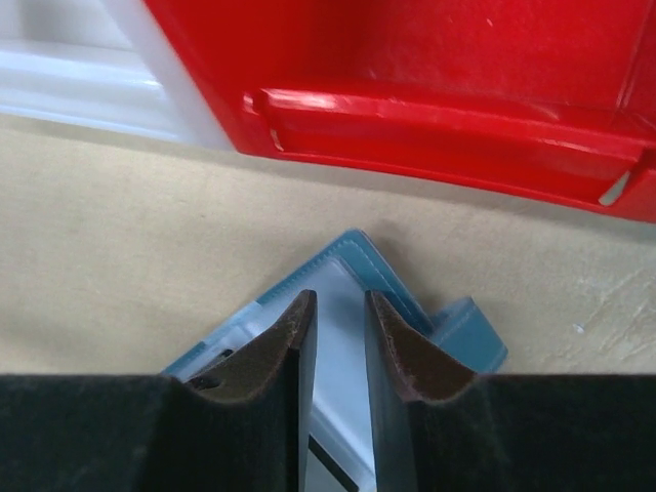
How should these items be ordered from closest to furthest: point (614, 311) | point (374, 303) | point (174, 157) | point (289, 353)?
point (289, 353)
point (374, 303)
point (614, 311)
point (174, 157)

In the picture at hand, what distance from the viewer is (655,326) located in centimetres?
14.7

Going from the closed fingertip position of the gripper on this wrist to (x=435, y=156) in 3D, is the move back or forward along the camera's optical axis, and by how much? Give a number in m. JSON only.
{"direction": "back", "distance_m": 0.033}

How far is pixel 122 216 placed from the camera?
198mm

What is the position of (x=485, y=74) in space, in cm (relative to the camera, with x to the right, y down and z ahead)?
(5.0, -5.4, 13.9)

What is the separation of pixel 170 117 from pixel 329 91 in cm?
5.1

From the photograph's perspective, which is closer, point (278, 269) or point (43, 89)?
point (43, 89)

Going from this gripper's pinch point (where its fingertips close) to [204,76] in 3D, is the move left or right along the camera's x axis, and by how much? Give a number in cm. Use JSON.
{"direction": "left", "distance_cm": 3.3}

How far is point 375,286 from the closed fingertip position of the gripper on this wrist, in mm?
16

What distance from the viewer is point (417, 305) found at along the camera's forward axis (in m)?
0.160

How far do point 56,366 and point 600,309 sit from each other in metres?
0.261

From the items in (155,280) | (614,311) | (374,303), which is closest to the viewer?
(374,303)

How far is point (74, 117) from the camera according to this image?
0.149m

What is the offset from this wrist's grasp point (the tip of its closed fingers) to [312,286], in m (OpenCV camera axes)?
(-0.010, -0.003, 0.013)

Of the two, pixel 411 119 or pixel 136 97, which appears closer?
pixel 411 119

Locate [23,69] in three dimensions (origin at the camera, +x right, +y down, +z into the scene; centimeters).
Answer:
(-9.2, -5.3, 13.7)

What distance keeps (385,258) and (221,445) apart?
4.87 inches

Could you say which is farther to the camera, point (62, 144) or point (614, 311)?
point (62, 144)

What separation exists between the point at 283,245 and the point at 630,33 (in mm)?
133

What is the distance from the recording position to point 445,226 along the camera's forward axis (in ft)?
0.519

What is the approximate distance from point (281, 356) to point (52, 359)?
0.686 feet

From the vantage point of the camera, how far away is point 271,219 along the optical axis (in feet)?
0.582

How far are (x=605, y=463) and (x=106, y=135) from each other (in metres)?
0.202

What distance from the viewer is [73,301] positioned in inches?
8.79

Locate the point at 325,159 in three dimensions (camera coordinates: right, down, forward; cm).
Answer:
(-0.1, -2.5, 12.7)

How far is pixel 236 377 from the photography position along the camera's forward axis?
3.03 inches

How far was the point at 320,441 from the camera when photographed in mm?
189
